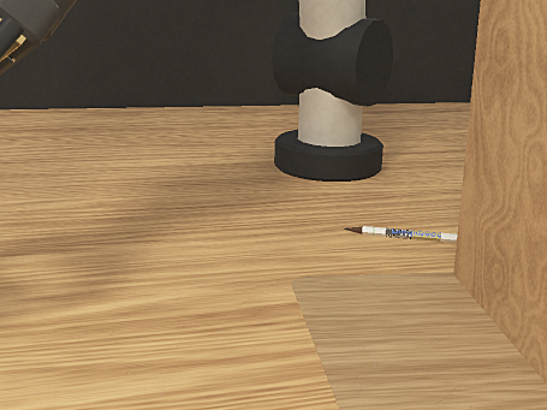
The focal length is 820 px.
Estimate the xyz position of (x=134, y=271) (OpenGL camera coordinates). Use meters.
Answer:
(-0.109, -0.052, -0.655)

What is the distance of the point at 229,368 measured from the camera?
51.0 centimetres

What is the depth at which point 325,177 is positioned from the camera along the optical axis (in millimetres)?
914

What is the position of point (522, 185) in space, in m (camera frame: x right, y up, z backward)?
(0.163, 0.013, -0.530)

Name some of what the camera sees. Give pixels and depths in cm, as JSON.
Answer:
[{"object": "pencil", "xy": [404, 233], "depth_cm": 74.1}]

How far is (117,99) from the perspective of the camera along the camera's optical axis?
4.180 feet

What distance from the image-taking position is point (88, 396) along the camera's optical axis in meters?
0.48

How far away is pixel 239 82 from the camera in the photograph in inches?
51.83

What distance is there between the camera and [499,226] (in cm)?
56.9

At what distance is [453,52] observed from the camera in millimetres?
1399

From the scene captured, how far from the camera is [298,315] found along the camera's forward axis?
58.4cm
